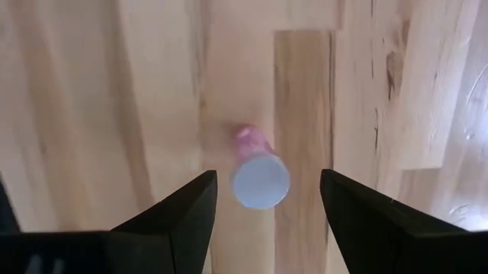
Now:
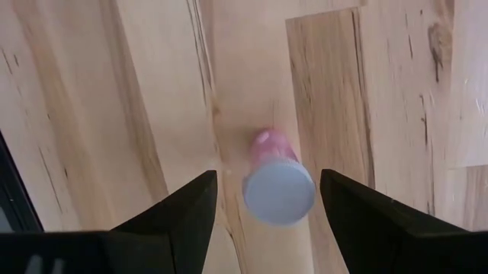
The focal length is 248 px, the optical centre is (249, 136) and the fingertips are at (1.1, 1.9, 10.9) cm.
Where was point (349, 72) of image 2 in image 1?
[322, 84]
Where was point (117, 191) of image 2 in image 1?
[99, 180]
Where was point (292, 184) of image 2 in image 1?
[273, 176]
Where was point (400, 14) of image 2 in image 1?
[367, 41]
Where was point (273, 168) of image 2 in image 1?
[259, 161]
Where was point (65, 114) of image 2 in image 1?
[51, 98]
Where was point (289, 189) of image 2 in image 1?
[270, 179]
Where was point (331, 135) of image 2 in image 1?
[301, 135]
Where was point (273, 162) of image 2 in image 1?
[259, 156]
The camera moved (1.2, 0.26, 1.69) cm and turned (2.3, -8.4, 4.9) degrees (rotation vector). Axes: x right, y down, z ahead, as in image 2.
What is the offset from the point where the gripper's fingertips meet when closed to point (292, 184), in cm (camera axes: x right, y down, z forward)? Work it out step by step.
Same point in image 1: (273, 176)
Lens distortion: small
Corrected for the turn = (273, 176) rotated by (-2.3, 8.4, -4.9) degrees = (315, 184)
Disparity in x = 315 − 292 = 23 px
Pixels from centre = 315 − 249 = 66 px
Depth = (focal length × move right − pixels from centre × move ahead) / disparity = (248 × 1.2 − 66 × 1.69) / 23 = (297.6 − 111.54) / 23 = 186.06 / 23 = 8.1 cm
Right of the camera = (x − centre x) × depth / focal length = (292 − 249) × 8.1 / 248 = 1.4 cm
Down from the camera = (y − centre y) × depth / focal length = (184 − 136) × 8.1 / 248 = 1.6 cm
From the fingertips = (right, down, depth) − fingertips = (1.4, 1.6, 8.1) − (1.1, 1.9, 10.9) = (0.3, -0.3, -2.8) cm
Between the fingers? maybe
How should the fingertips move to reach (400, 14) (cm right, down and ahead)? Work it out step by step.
Same point in image 1: (367, 41)
Lens distortion: small
Corrected for the turn = (367, 41) rotated by (-2.3, 8.4, -4.9) degrees = (404, 33)
Disparity in y = 33 − 14 = 19 px
Pixels from centre = 33 − 136 = -103 px
Depth = (focal length × move down − pixels from centre × move ahead) / disparity = (248 × 0.26 − (-103) × 1.69) / 19 = (64.48 − (-174.07)) / 19 = 238.55 / 19 = 12.6 cm
Right of the camera = (x − centre x) × depth / focal length = (400 − 249) × 12.6 / 248 = 7.7 cm
Down from the camera = (y − centre y) × depth / focal length = (14 − 136) × 12.6 / 248 = -6.2 cm
From the fingertips = (right, down, depth) − fingertips = (7.7, -6.2, 12.6) − (1.1, 1.9, 10.9) = (6.6, -8.1, 1.7) cm
Between the fingers? no
